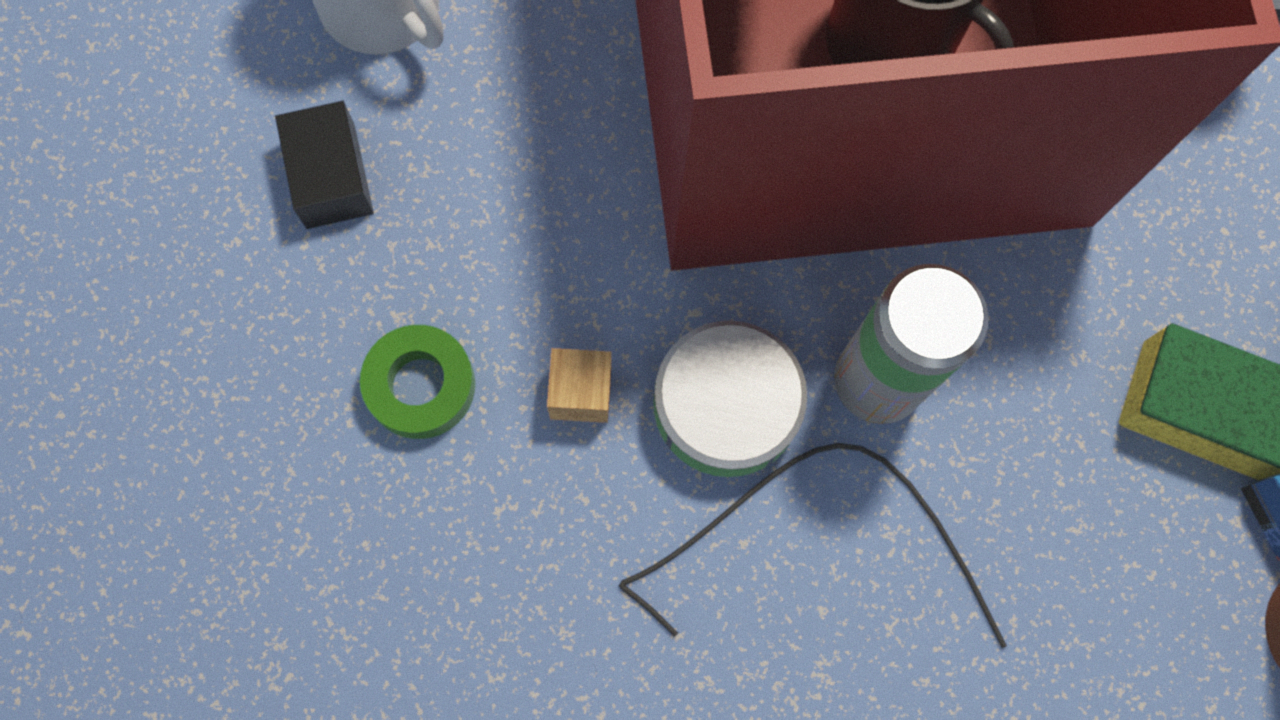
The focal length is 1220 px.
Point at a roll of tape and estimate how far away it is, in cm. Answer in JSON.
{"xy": [402, 353], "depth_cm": 69.7}
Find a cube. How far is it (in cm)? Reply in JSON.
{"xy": [579, 385], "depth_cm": 67.9}
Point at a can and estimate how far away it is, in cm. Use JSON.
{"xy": [729, 398], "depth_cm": 67.7}
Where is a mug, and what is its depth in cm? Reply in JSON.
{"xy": [906, 28], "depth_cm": 68.7}
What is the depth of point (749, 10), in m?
0.777
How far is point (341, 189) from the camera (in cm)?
70.7
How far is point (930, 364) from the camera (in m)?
0.585
